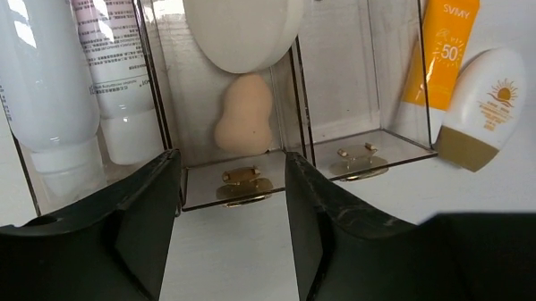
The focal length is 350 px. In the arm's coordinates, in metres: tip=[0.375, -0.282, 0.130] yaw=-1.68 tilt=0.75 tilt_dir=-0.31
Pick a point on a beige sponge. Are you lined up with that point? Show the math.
Beige sponge: pixel (243, 116)
Spot straight below the gripper: (210, 119)
Gap right in the image ≈ 0.018 m
Gap up in the image ≈ 0.007 m
Image right, in the arm's axes = (cos(yaw), sin(yaw)) = (cos(-1.68), sin(-1.68)) = (-0.109, -0.994)
Image up, in the arm's axes = (-sin(yaw), cos(yaw)) = (0.994, -0.109)
Move = gap right × image right + gap up × image up = 0.018 × (-0.109, -0.994) + 0.007 × (0.994, -0.109) = (0.005, -0.019) m
New position = tip + move = (0.375, -0.282) + (0.005, -0.019) = (0.380, -0.301) m
Distance to move = √(0.005² + (-0.019)²) = 0.01965 m
Lined up (within 0.02 m)? 0.01965 < 0.02, so yes
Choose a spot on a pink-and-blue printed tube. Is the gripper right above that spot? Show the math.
Pink-and-blue printed tube: pixel (103, 9)
Spot straight below the gripper: (210, 119)
Gap right in the image ≈ -0.062 m
Gap up in the image ≈ 0.071 m
Image right, in the arm's axes = (cos(yaw), sin(yaw)) = (cos(-1.68), sin(-1.68)) = (-0.109, -0.994)
Image up, in the arm's axes = (-sin(yaw), cos(yaw)) = (0.994, -0.109)
Move = gap right × image right + gap up × image up = -0.062 × (-0.109, -0.994) + 0.071 × (0.994, -0.109) = (0.077, 0.054) m
New position = tip + move = (0.375, -0.282) + (0.077, 0.054) = (0.452, -0.228) m
Distance to move = √(0.077² + 0.054²) = 0.094 m
Lined up (within 0.02 m)? 0.094 ≥ 0.02, so no
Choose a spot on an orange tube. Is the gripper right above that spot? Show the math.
Orange tube: pixel (438, 45)
Spot straight below the gripper: (210, 119)
Gap right in the image ≈ 0.165 m
Gap up in the image ≈ 0.054 m
Image right, in the arm's axes = (cos(yaw), sin(yaw)) = (cos(-1.68), sin(-1.68)) = (-0.109, -0.994)
Image up, in the arm's axes = (-sin(yaw), cos(yaw)) = (0.994, -0.109)
Move = gap right × image right + gap up × image up = 0.165 × (-0.109, -0.994) + 0.054 × (0.994, -0.109) = (0.036, -0.170) m
New position = tip + move = (0.375, -0.282) + (0.036, -0.170) = (0.411, -0.452) m
Distance to move = √(0.036² + (-0.170)²) = 0.174 m
Lined up (within 0.02 m)? 0.174 ≥ 0.02, so no
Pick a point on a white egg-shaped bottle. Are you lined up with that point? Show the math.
White egg-shaped bottle: pixel (483, 107)
Spot straight below the gripper: (210, 119)
Gap right in the image ≈ 0.203 m
Gap up in the image ≈ 0.008 m
Image right, in the arm's axes = (cos(yaw), sin(yaw)) = (cos(-1.68), sin(-1.68)) = (-0.109, -0.994)
Image up, in the arm's axes = (-sin(yaw), cos(yaw)) = (0.994, -0.109)
Move = gap right × image right + gap up × image up = 0.203 × (-0.109, -0.994) + 0.008 × (0.994, -0.109) = (-0.014, -0.203) m
New position = tip + move = (0.375, -0.282) + (-0.014, -0.203) = (0.361, -0.485) m
Distance to move = √((-0.014)² + (-0.203)²) = 0.203 m
Lined up (within 0.02 m)? 0.203 ≥ 0.02, so no
